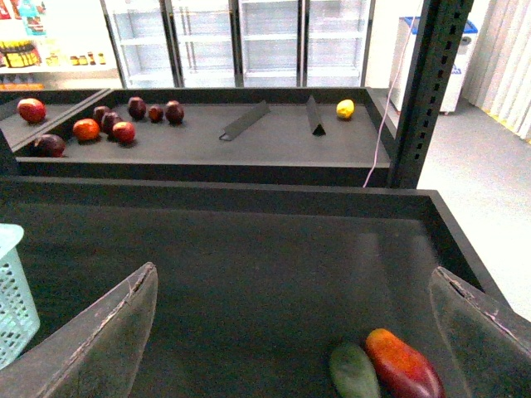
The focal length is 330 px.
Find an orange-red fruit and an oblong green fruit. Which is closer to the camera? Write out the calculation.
Orange-red fruit: pixel (30, 108), depth ≈ 138.1 cm
Oblong green fruit: pixel (353, 373), depth ≈ 44.3 cm
Depths: 44.3 < 138.1
Closer: oblong green fruit
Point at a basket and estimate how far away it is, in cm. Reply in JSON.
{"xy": [19, 318], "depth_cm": 49.3}
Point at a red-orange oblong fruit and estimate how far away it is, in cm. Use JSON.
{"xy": [402, 368], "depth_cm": 44.6}
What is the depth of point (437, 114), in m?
0.676
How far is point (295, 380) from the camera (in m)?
0.471
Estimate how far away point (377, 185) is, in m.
0.864
